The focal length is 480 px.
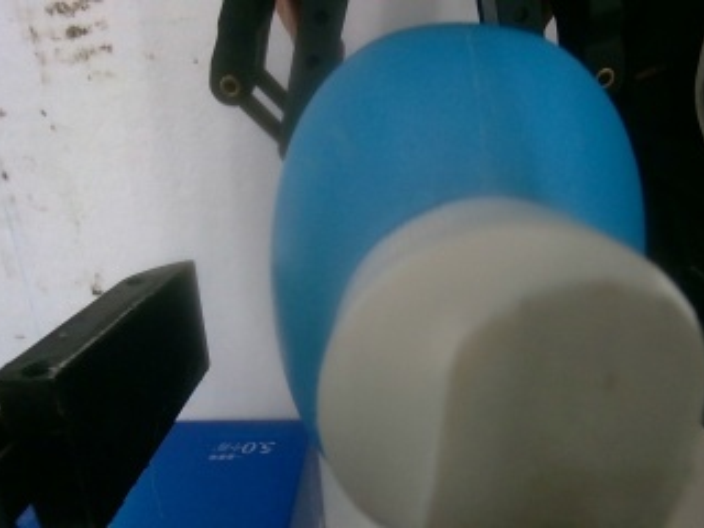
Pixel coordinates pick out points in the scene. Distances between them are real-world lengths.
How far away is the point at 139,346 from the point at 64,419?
1.7 centimetres

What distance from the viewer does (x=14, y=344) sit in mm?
289

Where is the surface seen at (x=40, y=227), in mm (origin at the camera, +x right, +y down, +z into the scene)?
(-169, -20, 268)

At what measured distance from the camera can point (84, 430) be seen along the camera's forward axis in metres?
0.066

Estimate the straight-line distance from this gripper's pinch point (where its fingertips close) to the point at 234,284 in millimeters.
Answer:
179

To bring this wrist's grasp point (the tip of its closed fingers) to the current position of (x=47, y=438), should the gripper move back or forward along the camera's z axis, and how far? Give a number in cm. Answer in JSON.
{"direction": "back", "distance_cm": 4.8}

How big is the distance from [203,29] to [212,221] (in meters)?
0.095

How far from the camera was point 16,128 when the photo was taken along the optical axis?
0.834 ft

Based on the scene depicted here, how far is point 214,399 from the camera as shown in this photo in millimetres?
291

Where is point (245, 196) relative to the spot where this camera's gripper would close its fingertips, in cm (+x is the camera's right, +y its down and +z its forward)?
(-7.4, -4.2, 14.5)

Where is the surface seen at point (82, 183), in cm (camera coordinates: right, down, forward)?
(-14.2, -4.3, 26.0)

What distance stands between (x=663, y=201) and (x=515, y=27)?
0.987ft

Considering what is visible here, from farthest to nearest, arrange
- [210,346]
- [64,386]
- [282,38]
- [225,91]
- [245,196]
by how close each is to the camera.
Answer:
[210,346], [245,196], [282,38], [225,91], [64,386]

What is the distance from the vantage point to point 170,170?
0.837 ft

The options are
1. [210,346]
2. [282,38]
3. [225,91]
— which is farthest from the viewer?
[210,346]

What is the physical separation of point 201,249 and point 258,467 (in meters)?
0.120

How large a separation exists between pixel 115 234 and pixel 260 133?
0.323ft

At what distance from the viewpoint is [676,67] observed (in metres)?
0.318

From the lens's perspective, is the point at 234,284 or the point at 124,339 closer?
the point at 124,339

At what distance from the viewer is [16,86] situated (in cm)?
24.9

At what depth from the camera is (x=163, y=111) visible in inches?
9.73

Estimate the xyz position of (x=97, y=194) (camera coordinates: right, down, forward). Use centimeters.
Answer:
(-13.5, -3.7, 26.1)

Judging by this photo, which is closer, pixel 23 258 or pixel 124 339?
pixel 124 339

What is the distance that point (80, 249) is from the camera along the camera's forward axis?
270mm

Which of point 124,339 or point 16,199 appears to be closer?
point 124,339

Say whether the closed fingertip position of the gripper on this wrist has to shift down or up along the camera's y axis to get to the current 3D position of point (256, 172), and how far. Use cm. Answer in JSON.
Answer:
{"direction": "up", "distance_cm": 5.4}
